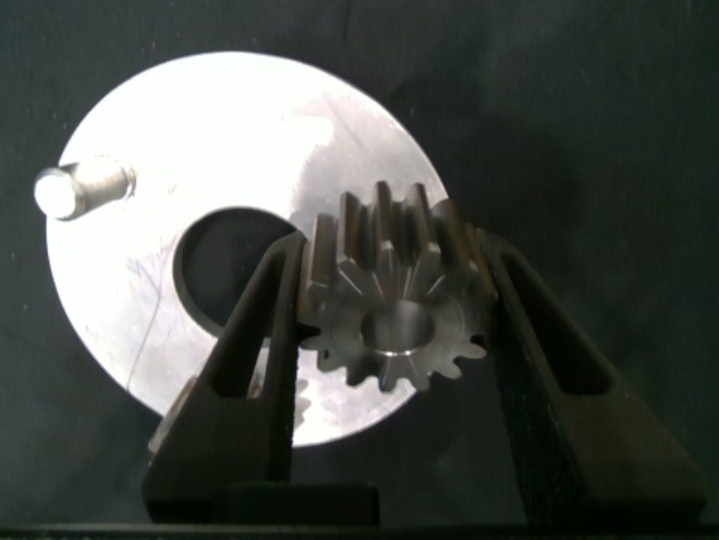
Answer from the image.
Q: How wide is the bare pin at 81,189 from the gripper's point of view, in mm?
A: 14 mm
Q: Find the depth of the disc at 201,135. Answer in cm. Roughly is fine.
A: 14 cm
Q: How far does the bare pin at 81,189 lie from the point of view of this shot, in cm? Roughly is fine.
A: 13 cm
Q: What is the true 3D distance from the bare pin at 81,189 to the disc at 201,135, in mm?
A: 37 mm
